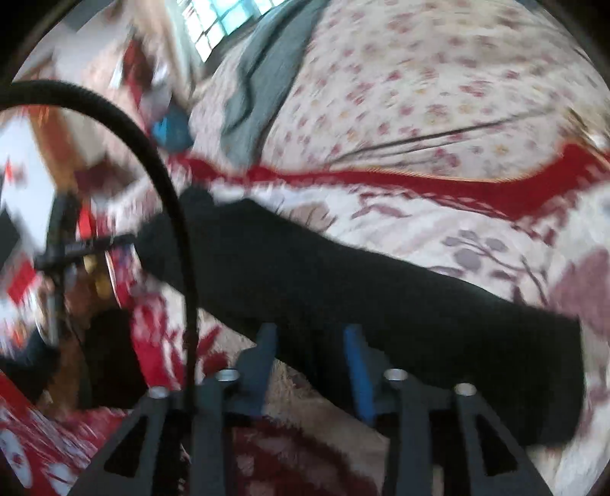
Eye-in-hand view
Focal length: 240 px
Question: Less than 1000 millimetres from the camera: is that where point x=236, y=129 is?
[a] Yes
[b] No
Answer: a

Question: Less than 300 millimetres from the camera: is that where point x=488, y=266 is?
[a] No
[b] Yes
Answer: b

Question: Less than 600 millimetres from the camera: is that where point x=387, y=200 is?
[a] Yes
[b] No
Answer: a

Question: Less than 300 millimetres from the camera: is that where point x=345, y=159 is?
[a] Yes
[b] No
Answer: b

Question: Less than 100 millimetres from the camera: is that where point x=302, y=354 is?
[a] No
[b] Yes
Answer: a

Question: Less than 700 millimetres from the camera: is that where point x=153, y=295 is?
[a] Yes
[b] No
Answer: a

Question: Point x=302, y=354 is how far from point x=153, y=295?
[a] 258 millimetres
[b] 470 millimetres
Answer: a

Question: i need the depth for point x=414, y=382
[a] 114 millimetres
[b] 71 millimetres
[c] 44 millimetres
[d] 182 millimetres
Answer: b

